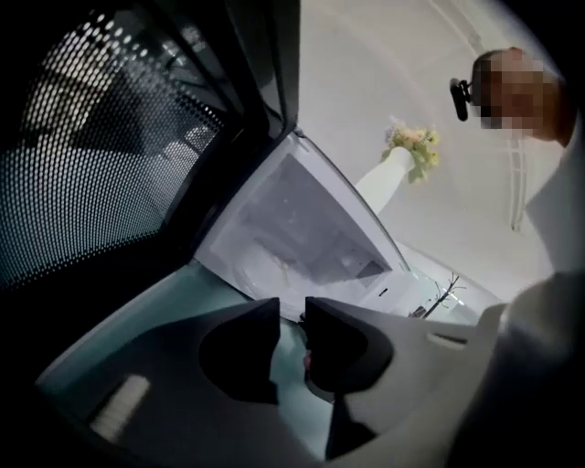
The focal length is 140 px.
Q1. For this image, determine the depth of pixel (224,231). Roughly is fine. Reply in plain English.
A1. The camera is 0.18 metres from pixel (224,231).

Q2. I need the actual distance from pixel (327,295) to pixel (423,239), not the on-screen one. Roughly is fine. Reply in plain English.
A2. Looks like 3.63 metres.

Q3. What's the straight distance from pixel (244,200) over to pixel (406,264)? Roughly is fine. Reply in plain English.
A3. They're about 0.32 metres apart.

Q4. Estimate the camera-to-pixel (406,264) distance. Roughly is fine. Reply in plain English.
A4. Around 0.23 metres.

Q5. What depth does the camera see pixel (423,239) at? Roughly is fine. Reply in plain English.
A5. Close to 2.51 metres.

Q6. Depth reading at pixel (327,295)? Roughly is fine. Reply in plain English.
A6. 0.33 metres, roughly.

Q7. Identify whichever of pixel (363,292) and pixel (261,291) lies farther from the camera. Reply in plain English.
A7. Pixel (363,292) lies farther out.

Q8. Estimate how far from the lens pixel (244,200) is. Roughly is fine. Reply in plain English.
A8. 0.17 metres or so.

